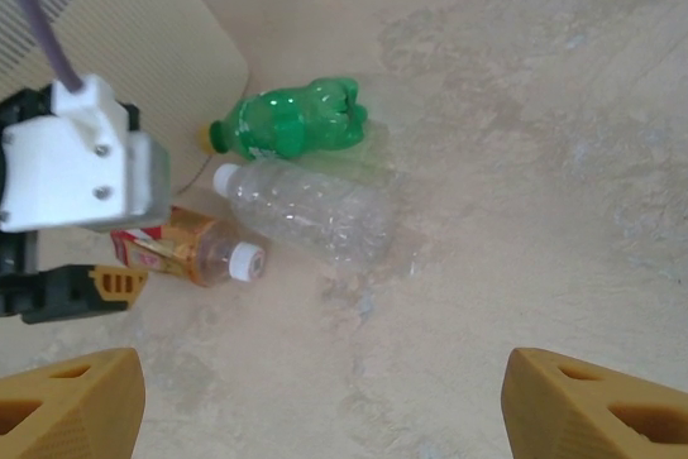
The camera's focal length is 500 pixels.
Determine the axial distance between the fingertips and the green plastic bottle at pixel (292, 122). Around 13.1 in
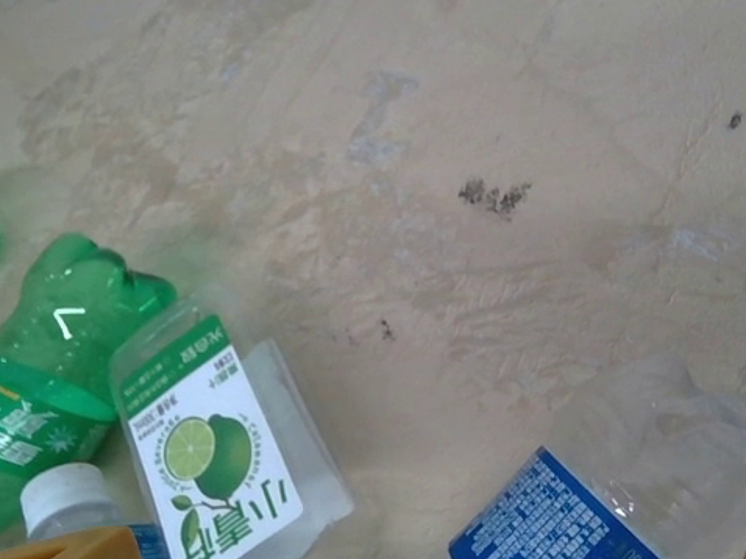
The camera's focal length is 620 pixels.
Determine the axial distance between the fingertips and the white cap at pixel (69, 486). Around 4.5 in
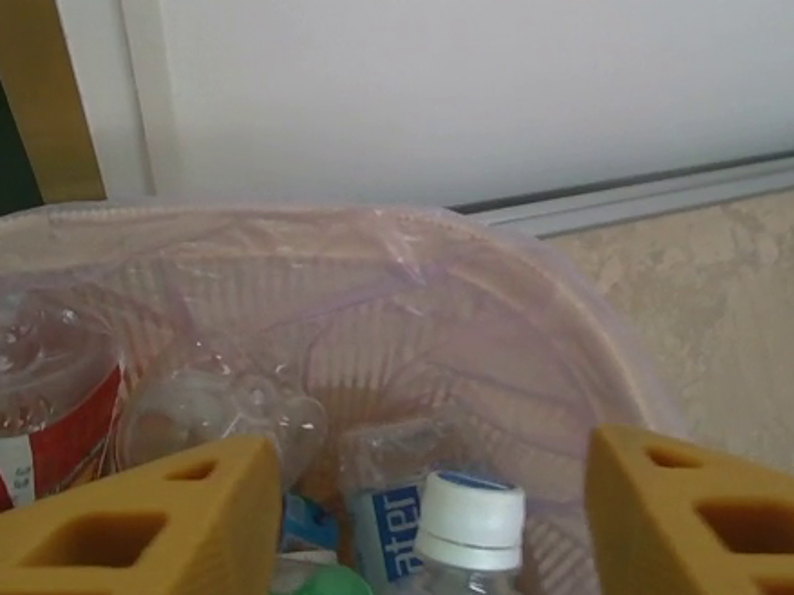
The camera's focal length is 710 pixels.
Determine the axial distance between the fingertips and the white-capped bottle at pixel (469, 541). Around 2.6 in
